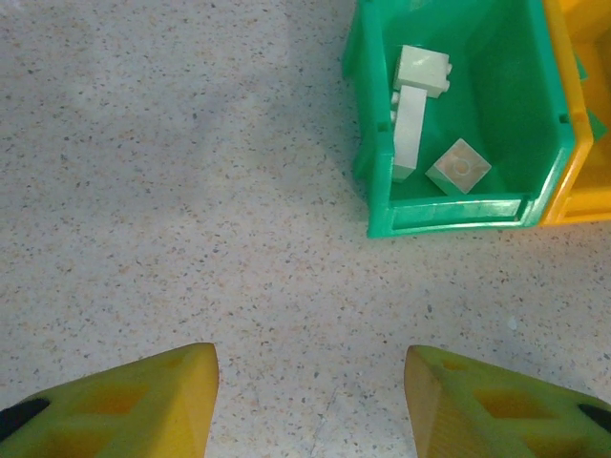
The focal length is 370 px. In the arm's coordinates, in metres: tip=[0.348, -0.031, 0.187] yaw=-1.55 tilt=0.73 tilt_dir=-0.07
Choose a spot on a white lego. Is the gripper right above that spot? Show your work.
White lego: at (423, 69)
Spot straight below the gripper: (290, 338)
Gap right in the picture ≈ 0.101 m
Gap up in the picture ≈ 0.207 m
Picture right, in the arm's axes = (cos(yaw), sin(yaw)) = (cos(-1.55), sin(-1.55)) = (0.021, -1.000)
Picture up, in the arm's axes = (-sin(yaw), cos(yaw)) = (1.000, 0.021)
Move = gap right × picture right + gap up × picture up = 0.101 × (0.021, -1.000) + 0.207 × (1.000, 0.021) = (0.209, -0.097) m
Goal = tip + move = (0.348, -0.031) + (0.209, -0.097) = (0.557, -0.128) m
Distance to move = √(0.209² + (-0.097)²) = 0.230 m
Lined up (within 0.02 m)? 0.230 ≥ 0.02, so no
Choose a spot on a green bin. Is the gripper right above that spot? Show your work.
Green bin: at (503, 104)
Spot straight below the gripper: (290, 338)
Gap right in the picture ≈ 0.155 m
Gap up in the picture ≈ 0.169 m
Picture right, in the arm's axes = (cos(yaw), sin(yaw)) = (cos(-1.55), sin(-1.55)) = (0.021, -1.000)
Picture up, in the arm's axes = (-sin(yaw), cos(yaw)) = (1.000, 0.021)
Move = gap right × picture right + gap up × picture up = 0.155 × (0.021, -1.000) + 0.169 × (1.000, 0.021) = (0.172, -0.151) m
Goal = tip + move = (0.348, -0.031) + (0.172, -0.151) = (0.520, -0.182) m
Distance to move = √(0.172² + (-0.151)²) = 0.229 m
Lined up (within 0.02 m)? 0.229 ≥ 0.02, so no
